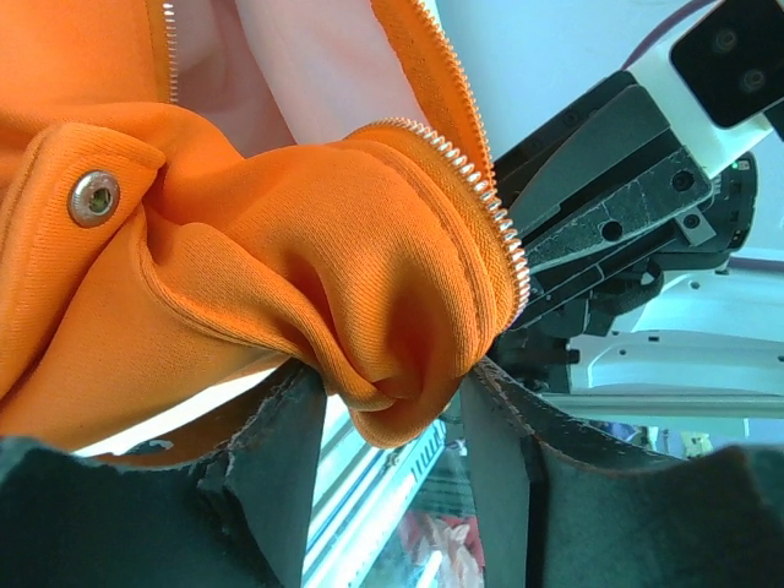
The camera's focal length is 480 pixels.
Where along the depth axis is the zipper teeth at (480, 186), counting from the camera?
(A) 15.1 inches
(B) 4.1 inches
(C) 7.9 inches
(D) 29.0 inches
B
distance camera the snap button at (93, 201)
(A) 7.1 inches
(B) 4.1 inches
B
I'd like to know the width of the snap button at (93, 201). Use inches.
0.5 inches
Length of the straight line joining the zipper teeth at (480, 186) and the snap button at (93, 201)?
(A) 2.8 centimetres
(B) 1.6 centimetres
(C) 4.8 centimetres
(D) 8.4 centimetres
D
